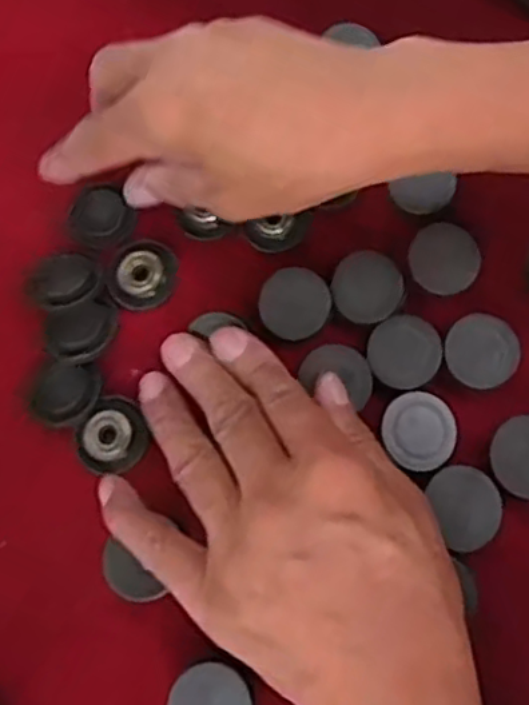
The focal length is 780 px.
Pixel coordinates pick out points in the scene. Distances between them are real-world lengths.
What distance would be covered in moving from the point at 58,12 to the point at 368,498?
0.285m

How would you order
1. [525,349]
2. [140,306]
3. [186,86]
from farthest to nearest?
[140,306]
[525,349]
[186,86]

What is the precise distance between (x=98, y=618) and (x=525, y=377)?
200mm

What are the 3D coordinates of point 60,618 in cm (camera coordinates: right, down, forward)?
(-7.9, 10.2, 35.2)

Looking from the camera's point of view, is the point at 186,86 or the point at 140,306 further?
the point at 140,306

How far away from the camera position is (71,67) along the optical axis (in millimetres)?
384

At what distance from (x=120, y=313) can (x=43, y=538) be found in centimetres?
9.9

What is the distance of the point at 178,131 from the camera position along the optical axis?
0.271 metres

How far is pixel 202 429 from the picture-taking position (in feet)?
1.087

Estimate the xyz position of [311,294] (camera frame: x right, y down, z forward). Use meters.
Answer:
(0.022, -0.027, 0.352)

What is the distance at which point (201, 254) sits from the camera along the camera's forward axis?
37.6 centimetres

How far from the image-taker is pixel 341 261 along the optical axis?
13.81 inches

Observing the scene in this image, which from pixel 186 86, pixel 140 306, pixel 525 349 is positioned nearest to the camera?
pixel 186 86

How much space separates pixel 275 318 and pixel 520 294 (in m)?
0.110

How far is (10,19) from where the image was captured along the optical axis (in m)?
0.396

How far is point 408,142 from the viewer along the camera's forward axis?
25.6 cm

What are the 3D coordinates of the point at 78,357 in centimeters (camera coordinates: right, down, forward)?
(-8.2, -0.1, 36.6)

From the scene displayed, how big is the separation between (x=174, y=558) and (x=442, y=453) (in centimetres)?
11.3

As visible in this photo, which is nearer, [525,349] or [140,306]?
[525,349]

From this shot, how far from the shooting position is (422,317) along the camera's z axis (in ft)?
1.124

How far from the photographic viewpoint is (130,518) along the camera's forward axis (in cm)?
31.8

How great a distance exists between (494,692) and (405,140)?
0.733 ft

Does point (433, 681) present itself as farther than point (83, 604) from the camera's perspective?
No
